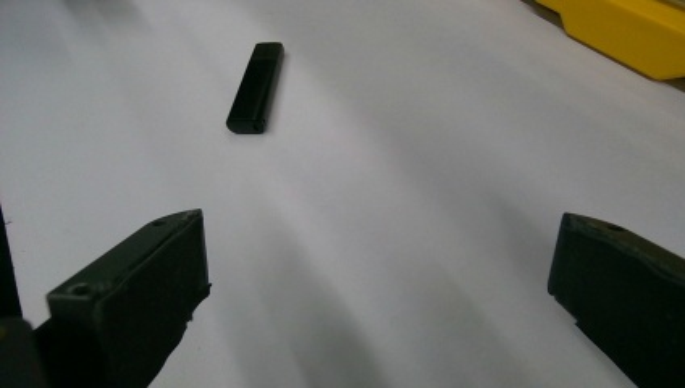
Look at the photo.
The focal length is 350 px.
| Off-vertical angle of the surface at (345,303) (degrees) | 90 |
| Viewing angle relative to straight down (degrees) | 31 |
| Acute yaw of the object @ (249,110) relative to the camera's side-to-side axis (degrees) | 85 |
